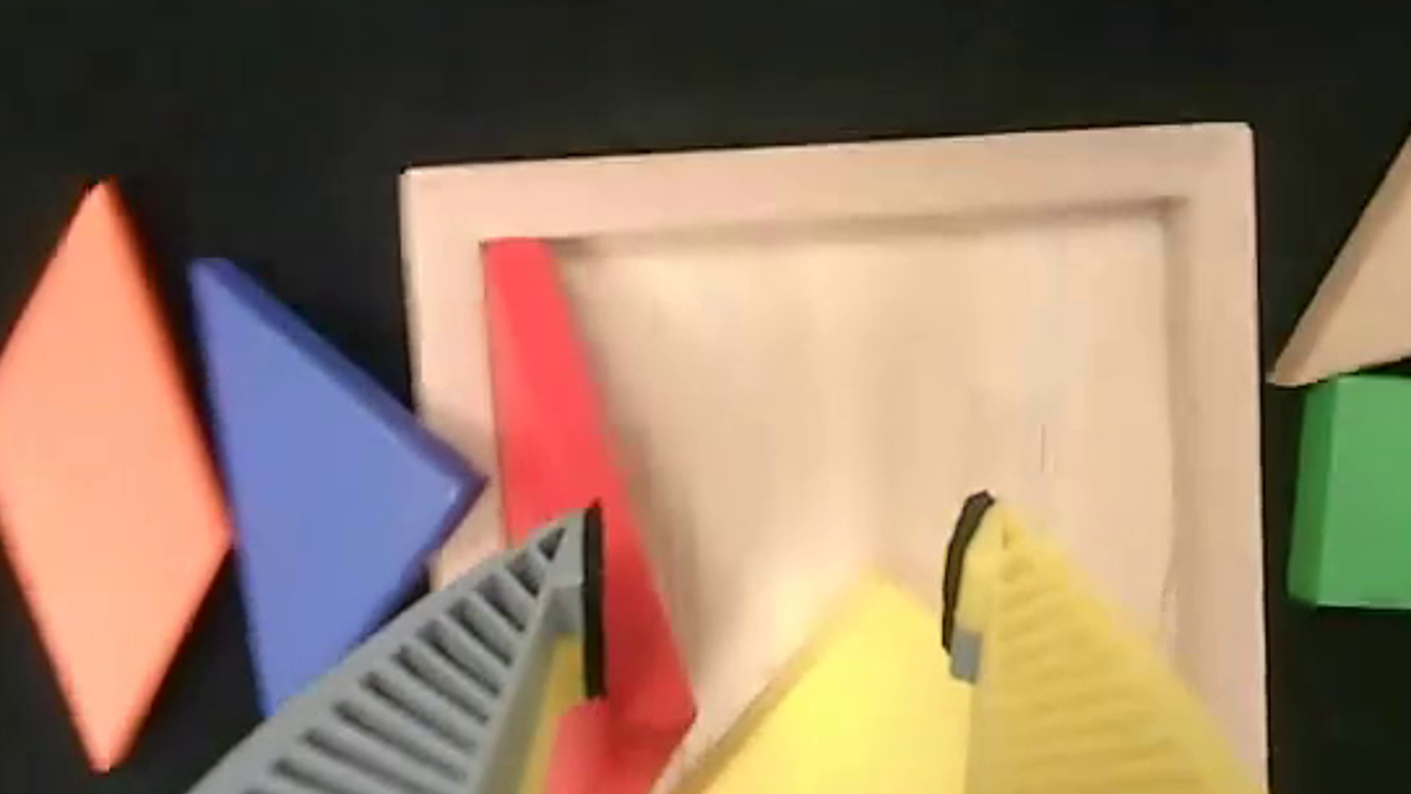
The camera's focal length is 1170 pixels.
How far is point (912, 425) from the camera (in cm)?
17.7
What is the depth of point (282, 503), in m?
0.156
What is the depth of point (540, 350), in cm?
16.0
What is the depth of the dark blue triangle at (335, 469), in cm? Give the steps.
Actual size ≈ 3.0 cm
Edge pixels: (228, 488), (449, 450)
Apparent size = √((449 - 228)² + (488 - 450)²) = 224 px
Depth = focal length · actual size / apparent size = 1170 · 3.0 / 224 = 15.7 cm
